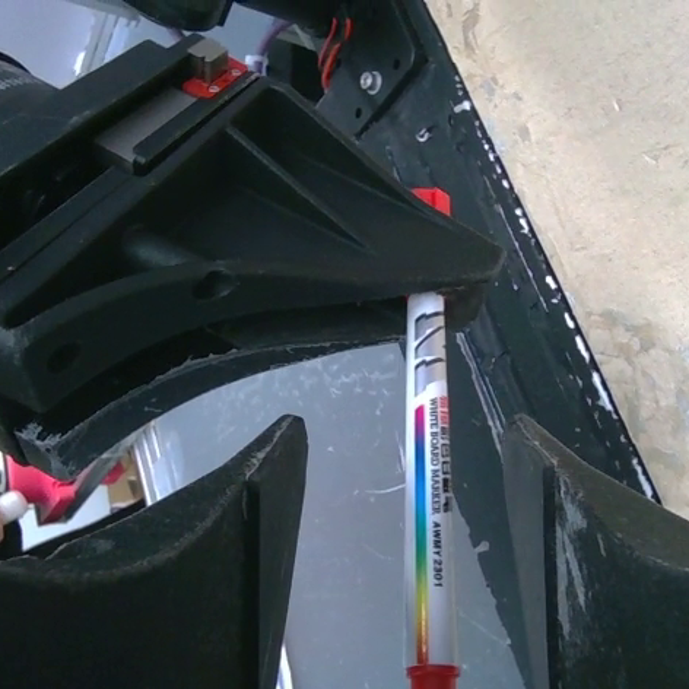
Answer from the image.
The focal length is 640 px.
Q1. What depth would a depth sensor at the camera report for the marker near (428, 483)?
A1. 5.3 inches

Q2. What's the sideways correction so the jaws line up with the marker near (428, 483)?
A2. right 0.2 inches

